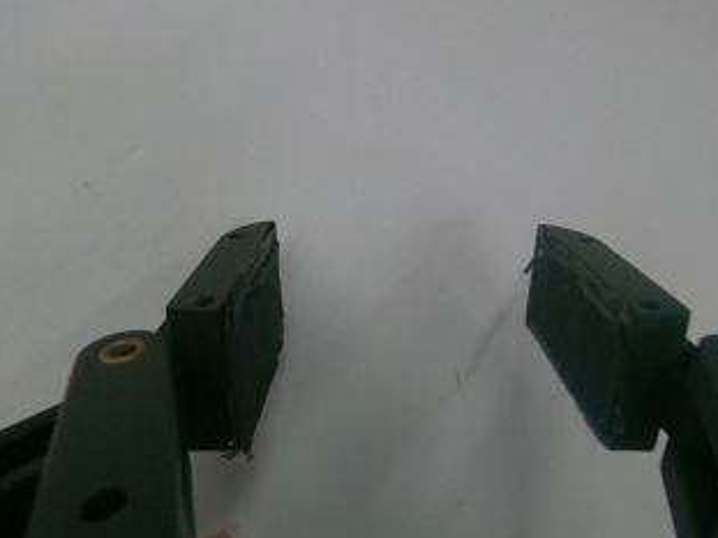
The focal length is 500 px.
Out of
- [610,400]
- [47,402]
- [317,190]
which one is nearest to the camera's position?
[610,400]

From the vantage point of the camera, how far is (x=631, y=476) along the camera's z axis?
114 mm

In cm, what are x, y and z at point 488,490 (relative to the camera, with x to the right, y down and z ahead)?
(2.8, 4.8, 10.8)

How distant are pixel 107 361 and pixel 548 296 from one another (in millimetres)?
71

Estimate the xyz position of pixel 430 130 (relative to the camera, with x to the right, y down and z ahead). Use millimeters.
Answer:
(19, -36, 130)

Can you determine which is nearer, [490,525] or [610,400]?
[610,400]

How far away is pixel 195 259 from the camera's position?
4.39 inches

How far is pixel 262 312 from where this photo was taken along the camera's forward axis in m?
0.09

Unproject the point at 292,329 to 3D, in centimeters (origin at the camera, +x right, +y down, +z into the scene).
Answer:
(-1.5, 1.3, 11.1)

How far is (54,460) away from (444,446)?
7.9cm

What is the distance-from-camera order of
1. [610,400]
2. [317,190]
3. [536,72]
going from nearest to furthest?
1. [610,400]
2. [317,190]
3. [536,72]

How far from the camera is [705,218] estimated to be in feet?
0.45

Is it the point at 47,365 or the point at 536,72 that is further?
the point at 536,72

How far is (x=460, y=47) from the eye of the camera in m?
0.14

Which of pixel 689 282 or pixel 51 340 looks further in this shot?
pixel 689 282

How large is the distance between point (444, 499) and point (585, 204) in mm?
83

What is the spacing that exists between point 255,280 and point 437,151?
68 mm

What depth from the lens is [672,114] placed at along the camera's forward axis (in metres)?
0.15

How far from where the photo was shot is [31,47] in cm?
11.9

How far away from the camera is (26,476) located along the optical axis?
63 millimetres

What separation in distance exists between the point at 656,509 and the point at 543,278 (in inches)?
2.68

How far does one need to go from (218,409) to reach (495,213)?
0.09m

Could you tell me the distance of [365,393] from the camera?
0.11 meters
